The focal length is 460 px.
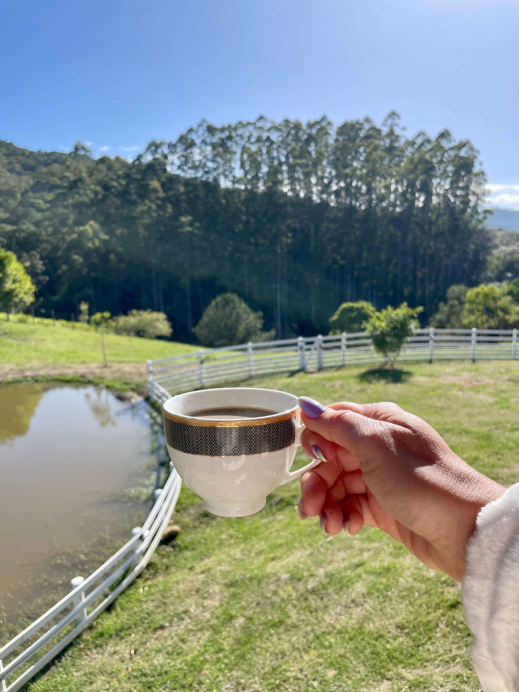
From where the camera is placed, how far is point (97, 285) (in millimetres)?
25547

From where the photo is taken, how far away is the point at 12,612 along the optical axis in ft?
8.48

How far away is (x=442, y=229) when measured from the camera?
27.6 meters

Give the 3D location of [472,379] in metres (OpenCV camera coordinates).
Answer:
(2.96, 0.47, 6.36)

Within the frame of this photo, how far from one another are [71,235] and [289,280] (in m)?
12.5

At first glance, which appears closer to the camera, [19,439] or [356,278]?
[19,439]

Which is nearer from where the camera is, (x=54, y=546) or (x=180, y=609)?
(x=180, y=609)

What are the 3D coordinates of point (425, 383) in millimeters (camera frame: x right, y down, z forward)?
(2289, 520, 6324)

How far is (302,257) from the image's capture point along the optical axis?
28375mm

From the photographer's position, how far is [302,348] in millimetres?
8281

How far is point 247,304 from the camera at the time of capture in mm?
27484

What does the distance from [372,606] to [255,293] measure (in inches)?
1034

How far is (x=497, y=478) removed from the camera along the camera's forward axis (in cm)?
305

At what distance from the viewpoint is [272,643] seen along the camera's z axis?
1.89 m

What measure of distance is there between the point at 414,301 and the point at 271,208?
412 inches

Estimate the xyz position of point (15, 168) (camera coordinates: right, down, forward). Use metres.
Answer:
(-14.84, -10.80, 27.88)

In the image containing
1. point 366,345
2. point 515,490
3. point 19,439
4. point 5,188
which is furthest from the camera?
point 5,188

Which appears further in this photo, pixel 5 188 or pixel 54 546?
pixel 5 188

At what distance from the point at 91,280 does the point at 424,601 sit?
25624 millimetres

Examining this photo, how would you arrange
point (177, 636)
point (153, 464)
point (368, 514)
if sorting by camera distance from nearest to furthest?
point (368, 514) < point (177, 636) < point (153, 464)

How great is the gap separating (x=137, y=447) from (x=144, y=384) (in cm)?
307

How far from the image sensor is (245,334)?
18.1 metres

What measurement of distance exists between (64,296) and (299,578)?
79.4ft
